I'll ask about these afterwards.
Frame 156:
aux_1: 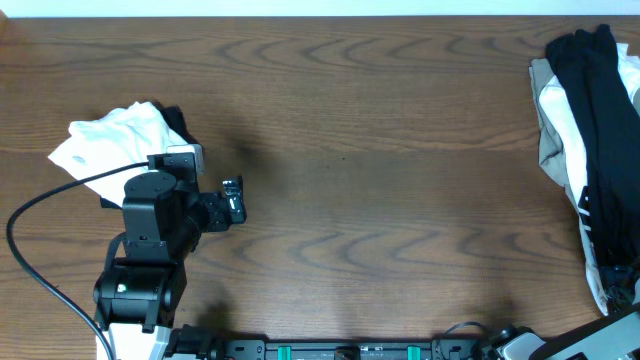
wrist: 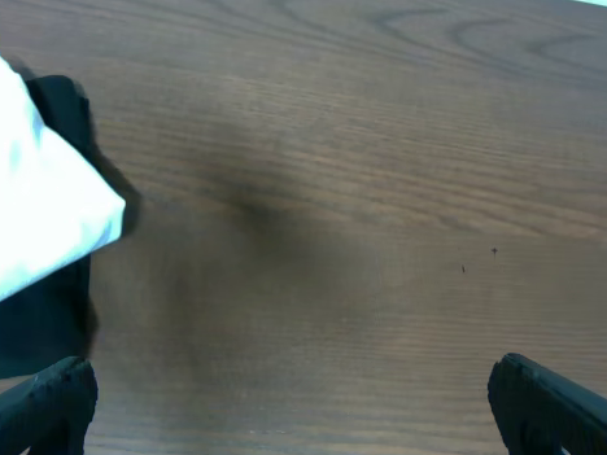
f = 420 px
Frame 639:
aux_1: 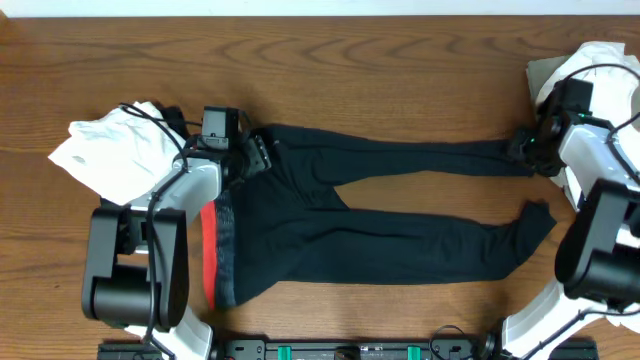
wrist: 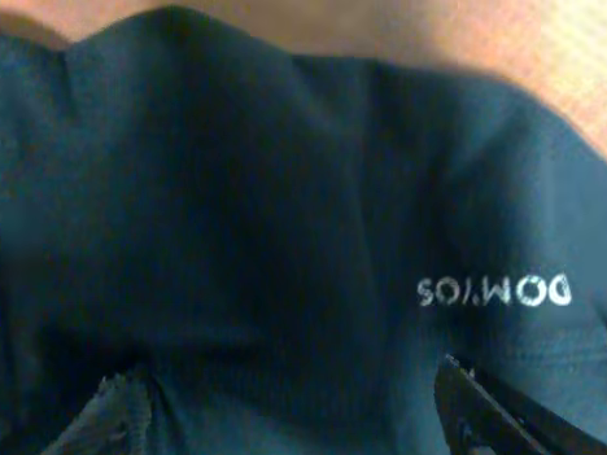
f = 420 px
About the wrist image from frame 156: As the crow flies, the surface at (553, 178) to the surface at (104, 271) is 41.7 centimeters.
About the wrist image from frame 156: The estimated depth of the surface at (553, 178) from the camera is 42.1 centimeters.
